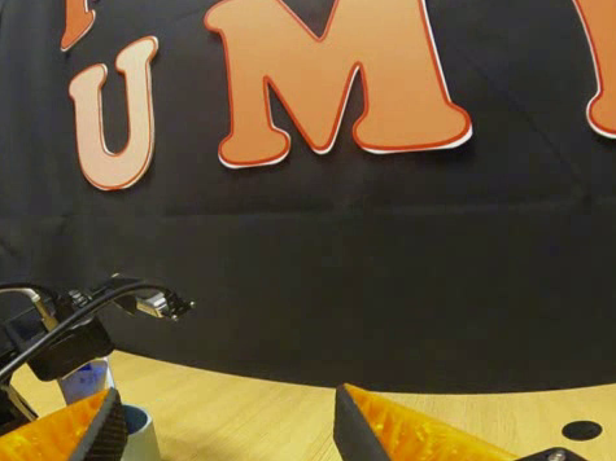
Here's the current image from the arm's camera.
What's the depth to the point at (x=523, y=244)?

0.457 m, roughly.

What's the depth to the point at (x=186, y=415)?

0.493 m, roughly.

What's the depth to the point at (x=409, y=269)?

0.523 m, roughly.

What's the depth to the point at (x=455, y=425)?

0.438 m, roughly.

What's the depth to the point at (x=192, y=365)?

0.688 m, roughly.

